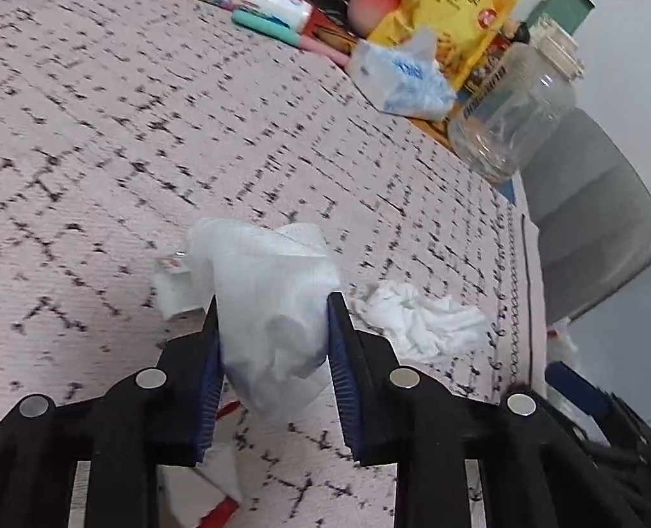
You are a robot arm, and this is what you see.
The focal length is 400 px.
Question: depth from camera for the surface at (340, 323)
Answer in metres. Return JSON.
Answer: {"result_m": 0.105}

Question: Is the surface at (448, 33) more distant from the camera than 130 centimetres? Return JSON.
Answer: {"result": false}

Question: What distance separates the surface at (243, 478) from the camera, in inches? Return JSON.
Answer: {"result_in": 6.7}

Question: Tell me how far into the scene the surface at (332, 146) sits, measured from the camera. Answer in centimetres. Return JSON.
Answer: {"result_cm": 35.3}

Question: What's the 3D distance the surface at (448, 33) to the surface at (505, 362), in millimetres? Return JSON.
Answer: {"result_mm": 491}

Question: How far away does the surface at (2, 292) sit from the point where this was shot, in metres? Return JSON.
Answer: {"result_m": 0.146}

